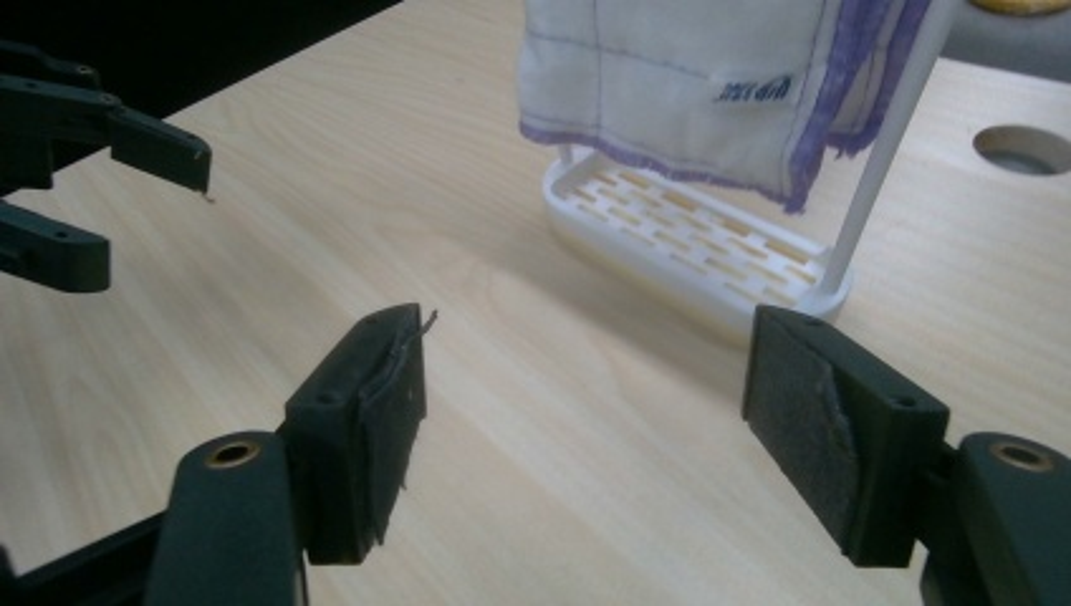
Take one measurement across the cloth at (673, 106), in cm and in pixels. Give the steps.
Actual size ≈ 12.9 cm
Edges: (521, 106), (885, 106)
Size in pixels = 885 − 521 = 364 px
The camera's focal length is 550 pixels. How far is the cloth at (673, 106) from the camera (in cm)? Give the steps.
Distance = focal length × actual size / size in pixels = 550 × 12.9 / 364 = 19.5 cm
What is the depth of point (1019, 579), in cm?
4.9
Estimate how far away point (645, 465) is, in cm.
22.1
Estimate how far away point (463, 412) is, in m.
0.248
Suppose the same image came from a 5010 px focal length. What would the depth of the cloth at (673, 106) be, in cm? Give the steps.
Distance = focal length × actual size / size in pixels = 5010 × 12.9 / 364 = 177.6 cm
